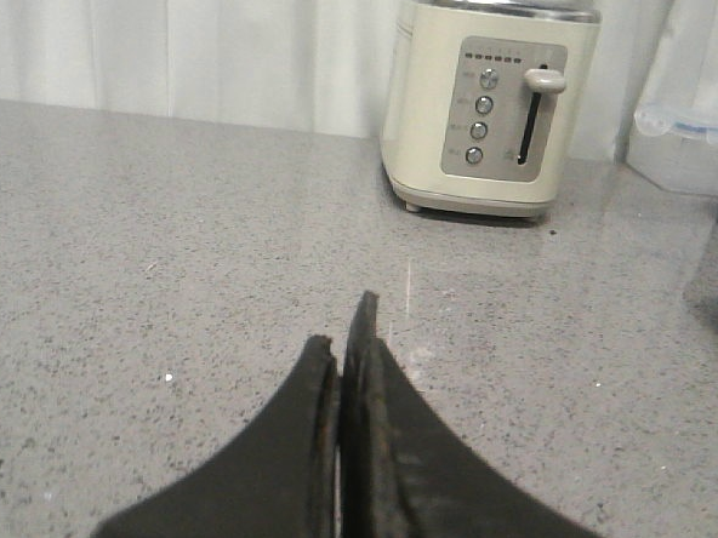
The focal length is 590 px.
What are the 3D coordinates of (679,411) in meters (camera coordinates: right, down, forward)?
(0.163, 0.072, 0.311)

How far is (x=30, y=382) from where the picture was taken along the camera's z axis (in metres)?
0.280

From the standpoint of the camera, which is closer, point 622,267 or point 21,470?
point 21,470

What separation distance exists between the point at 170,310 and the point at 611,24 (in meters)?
0.612

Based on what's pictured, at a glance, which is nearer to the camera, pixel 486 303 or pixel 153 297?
pixel 153 297

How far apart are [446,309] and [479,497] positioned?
31.4cm

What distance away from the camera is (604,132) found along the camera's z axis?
751 mm

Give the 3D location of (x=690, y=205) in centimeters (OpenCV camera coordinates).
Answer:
(34.9, -6.7, 63.3)

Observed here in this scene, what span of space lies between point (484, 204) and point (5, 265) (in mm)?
357

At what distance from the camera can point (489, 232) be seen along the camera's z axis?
509 mm

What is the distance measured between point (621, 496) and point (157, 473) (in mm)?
190

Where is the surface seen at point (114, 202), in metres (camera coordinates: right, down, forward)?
(-0.200, -0.054, 0.486)

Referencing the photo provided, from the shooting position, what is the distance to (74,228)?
434 mm

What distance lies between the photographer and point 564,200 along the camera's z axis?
1.983 feet

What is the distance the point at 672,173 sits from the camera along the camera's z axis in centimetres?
66.7

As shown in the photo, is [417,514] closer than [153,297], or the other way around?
[417,514]

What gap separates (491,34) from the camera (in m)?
0.444

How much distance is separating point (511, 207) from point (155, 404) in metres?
0.341

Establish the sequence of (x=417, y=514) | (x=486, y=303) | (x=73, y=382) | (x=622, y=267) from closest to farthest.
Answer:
(x=417, y=514), (x=73, y=382), (x=486, y=303), (x=622, y=267)

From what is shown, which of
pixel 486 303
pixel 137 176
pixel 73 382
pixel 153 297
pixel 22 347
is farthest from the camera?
pixel 137 176

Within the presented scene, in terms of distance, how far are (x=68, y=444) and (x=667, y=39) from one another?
0.747m

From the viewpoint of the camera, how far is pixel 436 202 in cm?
50.7

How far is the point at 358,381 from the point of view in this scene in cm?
10.7
